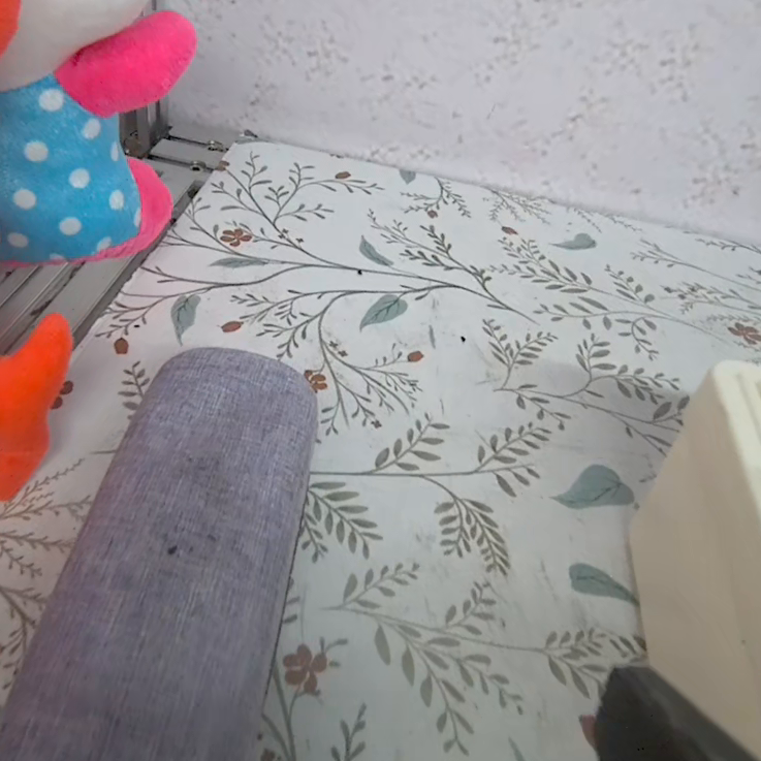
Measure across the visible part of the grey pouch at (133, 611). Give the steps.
Real size ≈ 6.1 cm
Opposite edges: (56, 584), (274, 661)
Size in the image = √((274 − 56)² + (661 − 584)²) = 231 px
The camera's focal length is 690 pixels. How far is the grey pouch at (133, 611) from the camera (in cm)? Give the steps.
Depth = focal length × real size / size in the image = 690 × 6.1 / 231 = 18.2 cm
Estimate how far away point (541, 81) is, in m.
0.418
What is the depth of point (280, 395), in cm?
24.5
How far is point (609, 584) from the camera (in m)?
0.234
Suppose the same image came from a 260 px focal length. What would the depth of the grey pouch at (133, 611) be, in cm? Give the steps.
Depth = focal length × real size / size in the image = 260 × 6.1 / 231 = 6.9 cm
